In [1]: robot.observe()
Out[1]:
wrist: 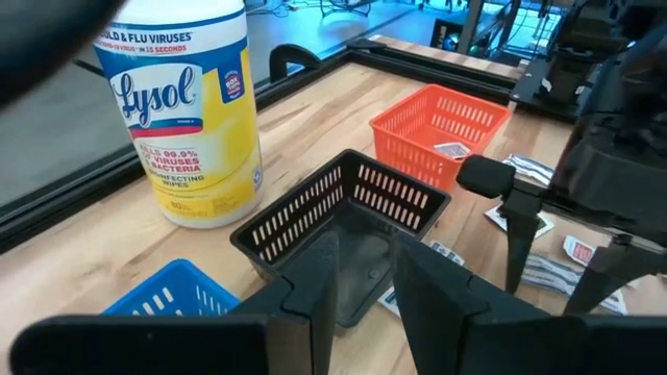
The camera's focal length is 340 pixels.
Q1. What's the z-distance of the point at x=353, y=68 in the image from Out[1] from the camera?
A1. 66.6cm

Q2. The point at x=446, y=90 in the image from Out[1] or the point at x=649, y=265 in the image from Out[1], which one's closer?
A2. the point at x=649, y=265 in the image from Out[1]

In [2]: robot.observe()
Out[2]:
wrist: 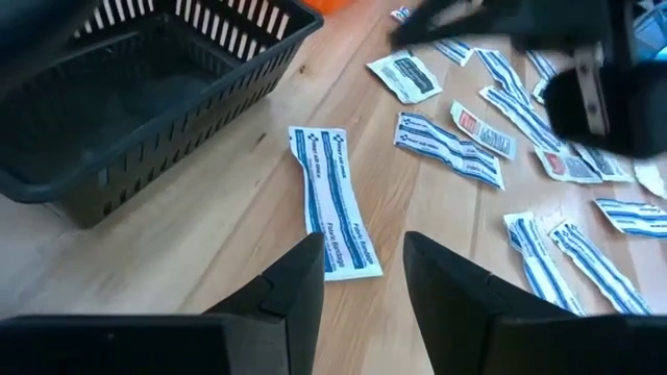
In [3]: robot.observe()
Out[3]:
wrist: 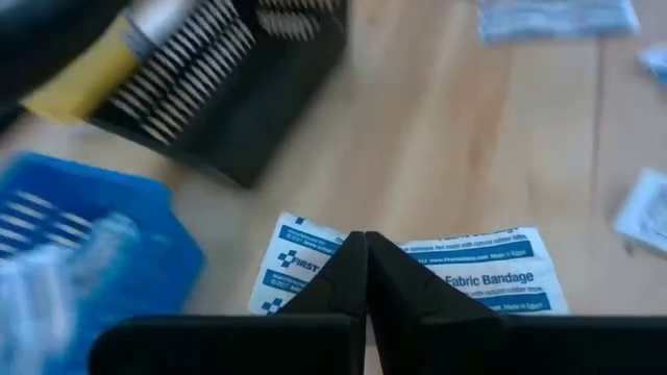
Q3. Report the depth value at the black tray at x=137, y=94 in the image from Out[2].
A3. 18.2cm

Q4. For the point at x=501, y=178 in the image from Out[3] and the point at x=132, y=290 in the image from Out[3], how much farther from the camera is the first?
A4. 3.2cm

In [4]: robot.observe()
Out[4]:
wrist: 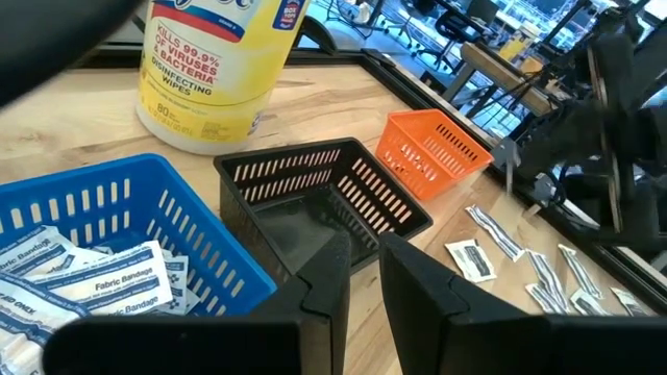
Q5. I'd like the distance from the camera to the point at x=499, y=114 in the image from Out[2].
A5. 30.7cm

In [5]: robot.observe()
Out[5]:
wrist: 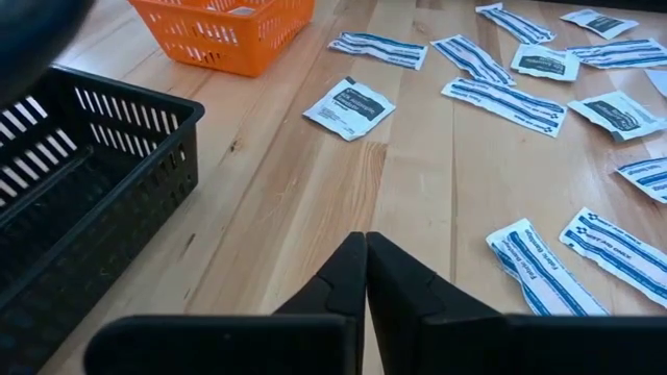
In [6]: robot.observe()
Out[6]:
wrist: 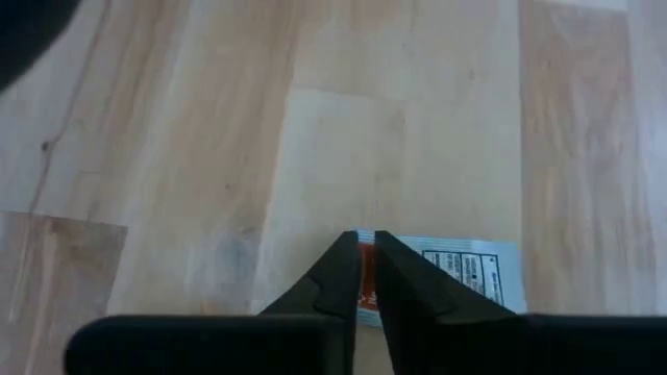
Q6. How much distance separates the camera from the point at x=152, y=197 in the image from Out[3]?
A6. 14.9cm

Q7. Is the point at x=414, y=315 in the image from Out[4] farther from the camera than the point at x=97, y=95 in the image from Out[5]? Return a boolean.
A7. false

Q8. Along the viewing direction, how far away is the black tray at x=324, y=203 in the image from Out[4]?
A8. 33.1cm

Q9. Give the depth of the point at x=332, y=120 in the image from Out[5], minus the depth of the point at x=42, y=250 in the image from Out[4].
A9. 9.0cm

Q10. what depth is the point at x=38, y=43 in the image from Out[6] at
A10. 10.5cm

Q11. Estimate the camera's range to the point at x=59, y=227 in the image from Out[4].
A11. 17.7cm

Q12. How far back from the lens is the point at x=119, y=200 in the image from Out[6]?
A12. 9.6cm

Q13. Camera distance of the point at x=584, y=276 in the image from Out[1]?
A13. 24.5cm

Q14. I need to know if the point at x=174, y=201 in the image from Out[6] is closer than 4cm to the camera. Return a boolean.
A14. false

